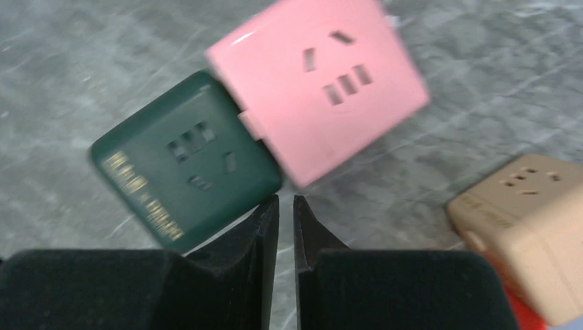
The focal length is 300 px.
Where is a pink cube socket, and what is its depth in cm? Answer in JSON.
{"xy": [312, 64], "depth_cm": 10.2}
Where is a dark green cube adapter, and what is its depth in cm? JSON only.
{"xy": [183, 163], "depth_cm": 11.2}
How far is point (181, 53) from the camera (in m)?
0.16
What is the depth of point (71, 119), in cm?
16.5
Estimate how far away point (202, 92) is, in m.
0.11
